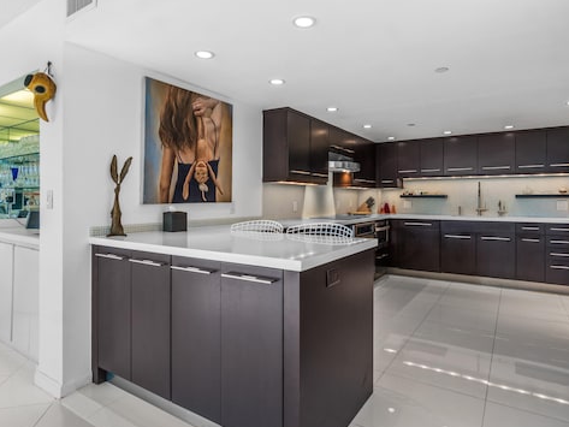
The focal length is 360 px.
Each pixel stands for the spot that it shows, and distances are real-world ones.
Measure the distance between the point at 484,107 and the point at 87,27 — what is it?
373 centimetres

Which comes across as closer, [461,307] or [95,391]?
[95,391]

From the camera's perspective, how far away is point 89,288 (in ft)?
7.89

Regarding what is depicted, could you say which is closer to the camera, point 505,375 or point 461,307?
point 505,375

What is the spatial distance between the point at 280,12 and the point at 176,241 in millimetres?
1436

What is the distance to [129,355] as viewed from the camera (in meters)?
2.21

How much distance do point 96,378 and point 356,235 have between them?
10.1 feet

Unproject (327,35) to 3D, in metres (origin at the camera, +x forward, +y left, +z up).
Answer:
(2.13, -0.26, 1.08)

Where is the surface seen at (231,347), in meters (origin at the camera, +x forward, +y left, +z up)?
(1.73, 0.25, -0.63)

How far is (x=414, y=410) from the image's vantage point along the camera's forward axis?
2.05 metres

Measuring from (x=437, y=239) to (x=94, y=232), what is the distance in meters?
4.53

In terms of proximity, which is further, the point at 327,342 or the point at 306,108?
the point at 306,108

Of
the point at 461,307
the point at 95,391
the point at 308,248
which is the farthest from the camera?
the point at 461,307

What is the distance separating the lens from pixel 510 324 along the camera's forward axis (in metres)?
3.40

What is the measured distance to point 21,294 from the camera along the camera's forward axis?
2.72 meters

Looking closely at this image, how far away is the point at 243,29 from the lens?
2.08 metres

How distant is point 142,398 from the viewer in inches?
88.8

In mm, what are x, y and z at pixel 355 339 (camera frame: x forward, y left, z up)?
(1970, -390, -687)

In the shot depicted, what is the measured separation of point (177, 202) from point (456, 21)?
7.73 feet

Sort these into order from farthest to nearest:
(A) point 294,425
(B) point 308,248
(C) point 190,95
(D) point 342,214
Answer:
(D) point 342,214 > (C) point 190,95 > (B) point 308,248 > (A) point 294,425

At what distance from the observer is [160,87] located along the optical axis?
9.31ft

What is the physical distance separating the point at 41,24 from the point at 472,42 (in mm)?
2764

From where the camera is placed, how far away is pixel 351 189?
612 cm
